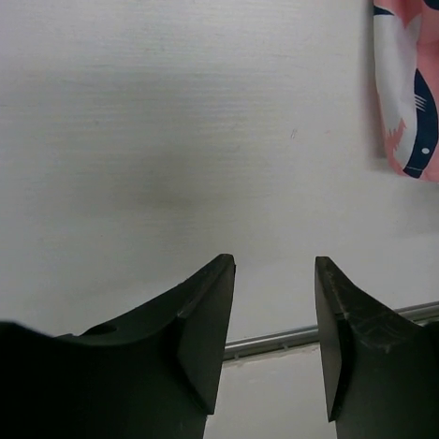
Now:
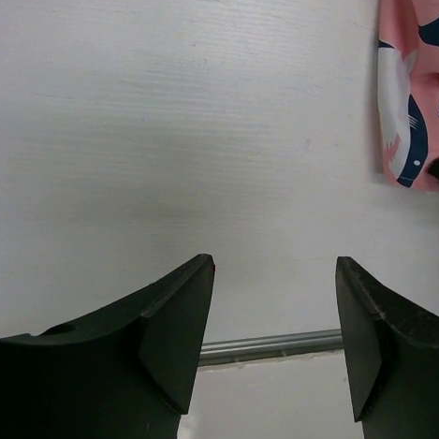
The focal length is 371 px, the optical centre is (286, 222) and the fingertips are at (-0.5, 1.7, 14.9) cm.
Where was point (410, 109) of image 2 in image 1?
[416, 86]
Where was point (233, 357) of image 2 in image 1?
[233, 352]
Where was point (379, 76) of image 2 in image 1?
[376, 50]
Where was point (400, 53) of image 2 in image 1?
[400, 21]
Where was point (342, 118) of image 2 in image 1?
[334, 102]
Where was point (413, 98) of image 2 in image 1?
[420, 73]
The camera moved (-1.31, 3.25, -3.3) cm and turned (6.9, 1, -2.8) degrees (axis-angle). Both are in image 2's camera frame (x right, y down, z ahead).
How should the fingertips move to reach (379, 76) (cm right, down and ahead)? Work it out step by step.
Match in image 1: (376, 50)
Lens distortion: small
Without the rotation = (376, 50) rotated by (-6.9, -1, 2.8) degrees = (372, 106)
Disparity in y = 106 - 76 = 30 px
Pixels from centre = 106 - 222 = -116 px
Depth = (focal length × move down - pixels from centre × move ahead) / disparity = (371 × 3.25 - (-116) × (-3.3)) / 30 = (1205.75 - 382.8) / 30 = 822.95 / 30 = 27.4 cm
Right of the camera ≈ 6.9 cm
Down from the camera ≈ -10.9 cm
Offset = (right, down, depth) - fingertips = (6.9, -10.9, 27.4) - (-0.5, 1.7, 14.9) = (7.4, -12.6, 12.5) cm
Between the fingers? no
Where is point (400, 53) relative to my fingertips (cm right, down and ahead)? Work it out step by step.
Match in image 1: (400, 21)
Lens distortion: small
Without the rotation = (400, 21) rotated by (-6.9, -1, 2.8) degrees = (395, 82)
Disparity in y = 82 - 53 = 29 px
Pixels from centre = 82 - 222 = -140 px
Depth = (focal length × move down - pixels from centre × move ahead) / disparity = (371 × 3.25 - (-140) × (-3.3)) / 29 = (1205.75 - 462) / 29 = 743.75 / 29 = 25.6 cm
Right of the camera = (x - centre x) × depth / focal length = (400 - 286) × 25.6 / 371 = 7.9 cm
Down from the camera = (y - centre y) × depth / focal length = (53 - 222) × 25.6 / 371 = -11.7 cm
Offset = (right, down, depth) - fingertips = (7.9, -11.7, 25.6) - (-0.5, 1.7, 14.9) = (8.4, -13.4, 10.7) cm
Between the fingers? no
